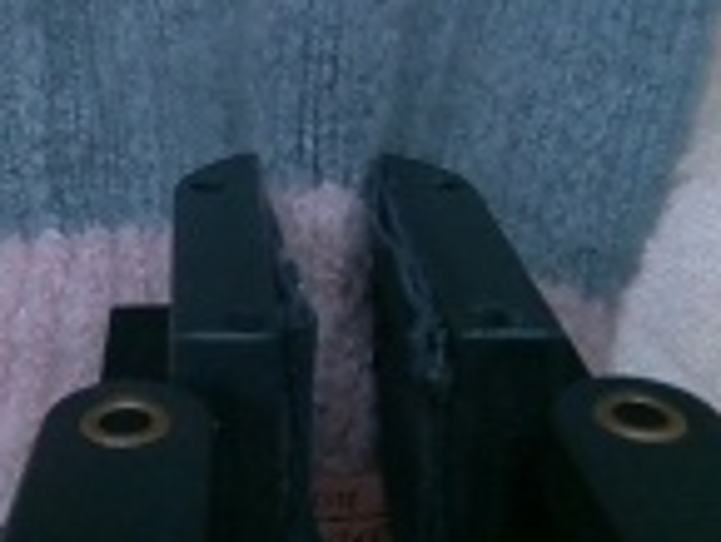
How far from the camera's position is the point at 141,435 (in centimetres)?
6.8

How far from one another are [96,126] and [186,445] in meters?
0.07

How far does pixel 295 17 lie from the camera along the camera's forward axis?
0.405 feet

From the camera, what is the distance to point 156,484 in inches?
2.49

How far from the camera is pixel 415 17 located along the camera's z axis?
13.2 centimetres

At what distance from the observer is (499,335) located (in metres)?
0.08

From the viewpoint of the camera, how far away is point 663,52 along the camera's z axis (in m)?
0.14

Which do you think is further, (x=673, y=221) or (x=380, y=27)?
(x=673, y=221)

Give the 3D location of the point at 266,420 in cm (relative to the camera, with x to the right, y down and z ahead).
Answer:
(-0.7, 1.0, 7.4)

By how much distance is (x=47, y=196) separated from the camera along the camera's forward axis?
0.398ft

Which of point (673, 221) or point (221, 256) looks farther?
point (673, 221)

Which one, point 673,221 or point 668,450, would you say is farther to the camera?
point 673,221

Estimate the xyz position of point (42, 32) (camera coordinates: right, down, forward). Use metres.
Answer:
(-0.038, -0.028, 0.124)

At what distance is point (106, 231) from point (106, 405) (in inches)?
2.16

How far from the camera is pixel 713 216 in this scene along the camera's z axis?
157mm

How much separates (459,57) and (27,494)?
8.9 centimetres

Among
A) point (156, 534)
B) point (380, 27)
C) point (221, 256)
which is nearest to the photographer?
point (156, 534)

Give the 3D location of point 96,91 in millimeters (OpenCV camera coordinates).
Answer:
(-31, -21, 124)

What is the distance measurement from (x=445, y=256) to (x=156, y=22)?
0.06 metres

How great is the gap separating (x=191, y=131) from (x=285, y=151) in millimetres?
12

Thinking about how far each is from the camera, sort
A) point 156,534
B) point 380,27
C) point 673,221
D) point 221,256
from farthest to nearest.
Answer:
point 673,221
point 380,27
point 221,256
point 156,534

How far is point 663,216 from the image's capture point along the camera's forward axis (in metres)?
0.15
